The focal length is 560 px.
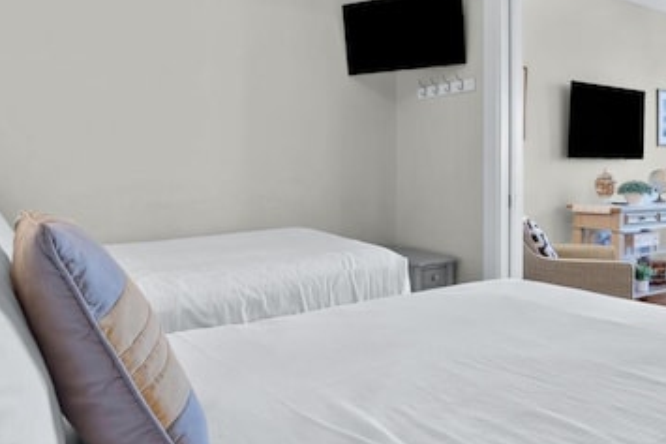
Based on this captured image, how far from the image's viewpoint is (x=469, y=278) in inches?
133

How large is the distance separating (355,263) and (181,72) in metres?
1.50

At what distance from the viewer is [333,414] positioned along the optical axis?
1019 millimetres

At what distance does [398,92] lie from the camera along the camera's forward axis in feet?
12.5

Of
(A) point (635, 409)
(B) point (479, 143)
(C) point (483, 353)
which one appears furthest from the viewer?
(B) point (479, 143)

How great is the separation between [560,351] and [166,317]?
1.24 m

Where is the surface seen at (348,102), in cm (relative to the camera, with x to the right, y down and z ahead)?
(10, -81, 364)

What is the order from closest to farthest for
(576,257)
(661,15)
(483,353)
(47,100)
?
(483,353) → (47,100) → (576,257) → (661,15)

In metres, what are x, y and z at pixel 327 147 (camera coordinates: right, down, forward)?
(-0.04, -0.50, 3.59)

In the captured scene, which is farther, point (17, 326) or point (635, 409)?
point (635, 409)

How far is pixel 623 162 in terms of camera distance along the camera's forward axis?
5.11 meters

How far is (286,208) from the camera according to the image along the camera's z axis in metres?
3.48

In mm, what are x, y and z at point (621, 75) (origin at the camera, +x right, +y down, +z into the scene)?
(2638, -1348, 4990)

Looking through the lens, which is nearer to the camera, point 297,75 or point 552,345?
point 552,345

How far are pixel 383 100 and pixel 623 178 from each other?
9.00 feet

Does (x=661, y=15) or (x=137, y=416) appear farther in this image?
(x=661, y=15)

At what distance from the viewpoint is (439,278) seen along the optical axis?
11.1 feet

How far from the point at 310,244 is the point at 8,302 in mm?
2034

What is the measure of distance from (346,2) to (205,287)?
2.34 m

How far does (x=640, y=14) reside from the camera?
506cm

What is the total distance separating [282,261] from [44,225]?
1645mm

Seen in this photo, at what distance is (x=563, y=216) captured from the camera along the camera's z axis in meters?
4.78

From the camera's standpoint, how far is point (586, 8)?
4654mm
